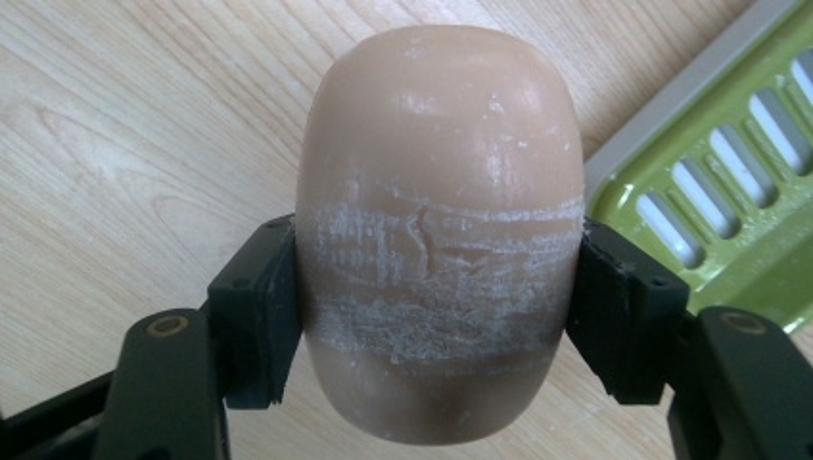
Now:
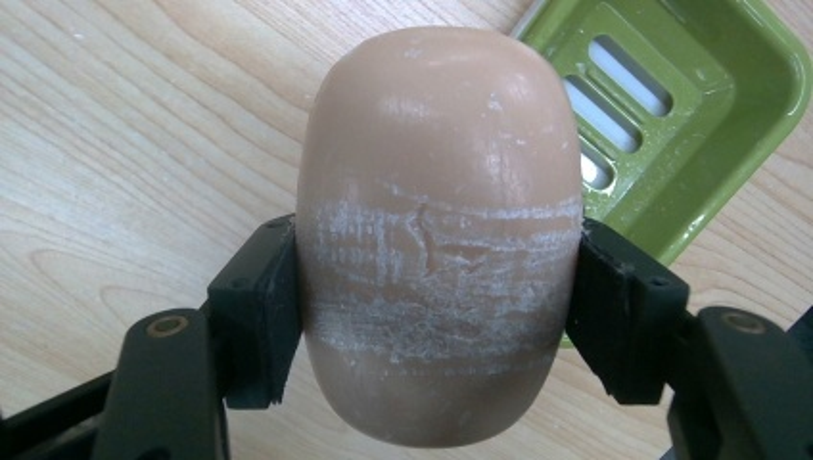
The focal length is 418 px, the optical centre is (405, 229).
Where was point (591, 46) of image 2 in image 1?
[795, 58]
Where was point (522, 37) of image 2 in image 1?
[766, 38]
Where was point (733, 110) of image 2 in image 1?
out of view
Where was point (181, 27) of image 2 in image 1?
out of view
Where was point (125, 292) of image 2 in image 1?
hidden
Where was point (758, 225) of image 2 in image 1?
out of view
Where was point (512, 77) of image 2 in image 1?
moved
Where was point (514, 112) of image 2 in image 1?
moved
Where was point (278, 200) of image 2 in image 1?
hidden
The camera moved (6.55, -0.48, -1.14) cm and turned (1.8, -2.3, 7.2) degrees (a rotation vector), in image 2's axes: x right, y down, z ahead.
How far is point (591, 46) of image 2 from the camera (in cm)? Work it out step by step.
In image 1: (795, 58)
Lens distortion: small
Corrected for the turn = (795, 58) rotated by (-1.8, 2.3, -7.2) degrees = (797, 18)
Shift in x = 797 − 591 = 206 px
Pixels from centre = 797 − 405 = 392 px
Depth = (focal length × move right − pixels from centre × move ahead) ÷ shift = (418 × 6.55 − 392 × (-1.14)) ÷ 206 = (2737.9 − (-446.88)) ÷ 206 = 3184.78 ÷ 206 = 15.5 cm
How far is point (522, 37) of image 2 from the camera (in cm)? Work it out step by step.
In image 1: (766, 38)
Lens distortion: small
Corrected for the turn = (766, 38) rotated by (-1.8, 2.3, -7.2) degrees = (763, 2)
Shift in x = 763 − 522 = 241 px
Pixels from centre = 763 − 405 = 358 px
Depth = (focal length × move right − pixels from centre × move ahead) ÷ shift = (418 × 6.55 − 358 × (-1.14)) ÷ 241 = (2737.9 − (-408.12)) ÷ 241 = 3146.02 ÷ 241 = 13.1 cm
